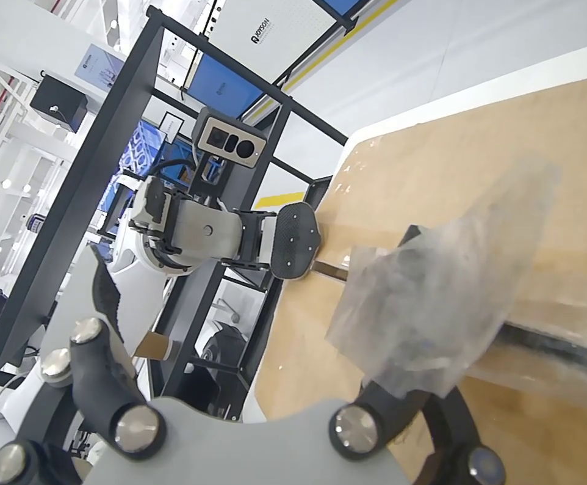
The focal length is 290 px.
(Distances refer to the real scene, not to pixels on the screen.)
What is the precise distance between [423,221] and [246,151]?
0.166m

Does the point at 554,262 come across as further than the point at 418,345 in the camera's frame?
Yes

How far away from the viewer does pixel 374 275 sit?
0.095m

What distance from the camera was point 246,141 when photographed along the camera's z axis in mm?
263

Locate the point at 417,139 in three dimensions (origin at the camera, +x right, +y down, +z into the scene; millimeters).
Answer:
(86, -70, 209)

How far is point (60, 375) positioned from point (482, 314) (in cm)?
10.7

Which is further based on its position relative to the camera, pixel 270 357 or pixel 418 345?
pixel 270 357

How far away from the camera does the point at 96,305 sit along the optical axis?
3.35 inches

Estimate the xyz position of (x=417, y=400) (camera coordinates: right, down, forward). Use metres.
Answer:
(0.027, 0.035, 0.070)

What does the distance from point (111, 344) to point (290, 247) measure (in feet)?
0.521

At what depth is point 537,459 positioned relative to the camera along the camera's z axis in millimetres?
104

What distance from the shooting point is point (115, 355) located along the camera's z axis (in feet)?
0.239

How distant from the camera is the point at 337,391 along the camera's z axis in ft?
0.605

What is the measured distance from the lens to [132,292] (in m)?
0.318

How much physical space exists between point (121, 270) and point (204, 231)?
155 mm

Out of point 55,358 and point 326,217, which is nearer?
point 55,358

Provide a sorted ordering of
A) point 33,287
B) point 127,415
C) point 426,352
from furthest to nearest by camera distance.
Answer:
point 33,287, point 426,352, point 127,415

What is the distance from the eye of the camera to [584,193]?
118 millimetres

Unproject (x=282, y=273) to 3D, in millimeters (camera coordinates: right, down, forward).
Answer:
(-9, 26, 225)

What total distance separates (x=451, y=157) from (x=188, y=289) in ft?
2.329

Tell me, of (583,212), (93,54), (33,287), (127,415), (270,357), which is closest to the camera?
(127,415)

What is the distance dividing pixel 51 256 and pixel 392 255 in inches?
25.91

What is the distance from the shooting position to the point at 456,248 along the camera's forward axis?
86 millimetres
